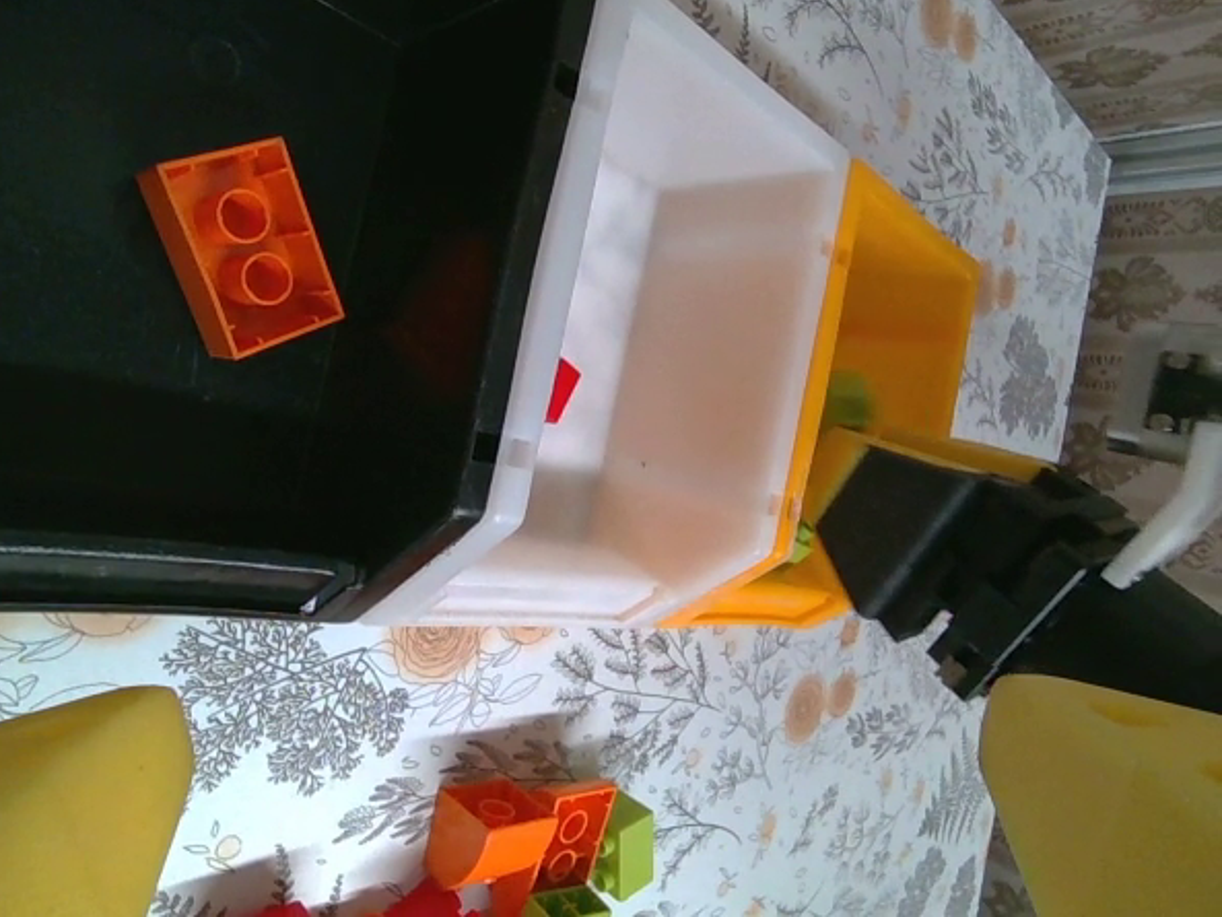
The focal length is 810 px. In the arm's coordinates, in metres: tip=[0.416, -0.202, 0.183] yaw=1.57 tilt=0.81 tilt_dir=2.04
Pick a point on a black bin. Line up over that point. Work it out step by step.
Black bin: pixel (97, 464)
Going straight down, the gripper lands at: (218, 533)
Offset right in the picture ≈ -0.015 m
Offset up in the picture ≈ 0.014 m
Picture right, in the arm's axes = (cos(yaw), sin(yaw)) = (cos(1.57), sin(1.57)) = (0.001, 1.000)
Picture up, in the arm's axes = (-sin(yaw), cos(yaw)) = (-1.000, 0.001)
Move = offset right × picture right + offset up × picture up = -0.015 × (0.001, 1.000) + 0.014 × (-1.000, 0.001) = (-0.014, -0.015) m
Goal = tip + move = (0.416, -0.202) + (-0.014, -0.015) = (0.402, -0.217) m
Distance to move = √((-0.014)² + (-0.015)²) = 0.021 m
Lined up before the move (within 0.02 m)? 0.021 ≥ 0.02, so no
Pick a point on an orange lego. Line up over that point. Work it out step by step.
Orange lego: pixel (225, 207)
Going straight down, the gripper lands at: (218, 533)
Offset right in the picture ≈ 0.013 m
Offset up in the picture ≈ 0.077 m
Picture right, in the arm's axes = (cos(yaw), sin(yaw)) = (cos(1.57), sin(1.57)) = (0.001, 1.000)
Picture up, in the arm's axes = (-sin(yaw), cos(yaw)) = (-1.000, 0.001)
Move = offset right × picture right + offset up × picture up = 0.013 × (0.001, 1.000) + 0.077 × (-1.000, 0.001) = (-0.077, 0.013) m
Goal = tip + move = (0.416, -0.202) + (-0.077, 0.013) = (0.339, -0.189) m
Distance to move = √((-0.077)² + 0.013²) = 0.078 m
Lined up before the move (within 0.02 m)? 0.078 ≥ 0.02, so no
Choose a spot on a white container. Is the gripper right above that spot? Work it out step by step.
White container: pixel (701, 186)
Going straight down, the gripper lands at: (218, 533)
Offset right in the picture ≈ 0.187 m
Offset up in the picture ≈ 0.098 m
Picture right, in the arm's axes = (cos(yaw), sin(yaw)) = (cos(1.57), sin(1.57)) = (0.001, 1.000)
Picture up, in the arm's axes = (-sin(yaw), cos(yaw)) = (-1.000, 0.001)
Move = offset right × picture right + offset up × picture up = 0.187 × (0.001, 1.000) + 0.098 × (-1.000, 0.001) = (-0.098, 0.187) m
Goal = tip + move = (0.416, -0.202) + (-0.098, 0.187) = (0.318, -0.015) m
Distance to move = √((-0.098)² + 0.187²) = 0.211 m
Lined up (within 0.02 m)? 0.211 ≥ 0.02, so no
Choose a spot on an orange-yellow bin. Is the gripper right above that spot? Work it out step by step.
Orange-yellow bin: pixel (899, 297)
Going straight down, the gripper lands at: (218, 533)
Offset right in the picture ≈ 0.298 m
Offset up in the picture ≈ 0.056 m
Picture right, in the arm's axes = (cos(yaw), sin(yaw)) = (cos(1.57), sin(1.57)) = (0.001, 1.000)
Picture up, in the arm's axes = (-sin(yaw), cos(yaw)) = (-1.000, 0.001)
Move = offset right × picture right + offset up × picture up = 0.298 × (0.001, 1.000) + 0.056 × (-1.000, 0.001) = (-0.056, 0.298) m
Goal = tip + move = (0.416, -0.202) + (-0.056, 0.298) = (0.360, 0.096) m
Distance to move = √((-0.056)² + 0.298²) = 0.303 m
Lined up (within 0.02 m)? 0.303 ≥ 0.02, so no
